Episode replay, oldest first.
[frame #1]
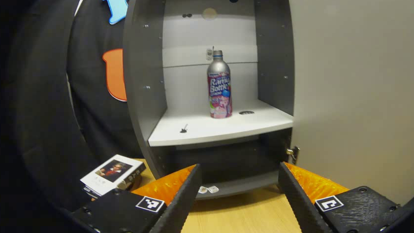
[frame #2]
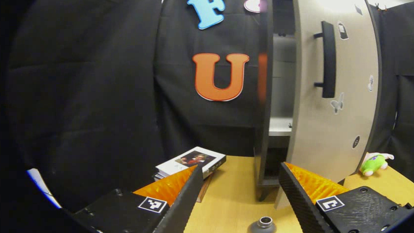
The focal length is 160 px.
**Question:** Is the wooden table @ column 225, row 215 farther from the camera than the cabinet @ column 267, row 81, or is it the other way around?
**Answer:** wooden table

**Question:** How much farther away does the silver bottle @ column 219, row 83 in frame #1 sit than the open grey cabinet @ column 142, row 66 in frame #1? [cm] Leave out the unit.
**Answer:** 7.3

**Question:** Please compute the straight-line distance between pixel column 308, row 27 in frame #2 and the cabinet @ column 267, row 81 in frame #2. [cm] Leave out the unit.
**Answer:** 17.6

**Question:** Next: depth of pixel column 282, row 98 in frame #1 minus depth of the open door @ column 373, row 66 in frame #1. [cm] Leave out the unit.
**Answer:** 27.6

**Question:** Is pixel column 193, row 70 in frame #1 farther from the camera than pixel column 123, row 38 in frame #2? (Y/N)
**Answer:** N

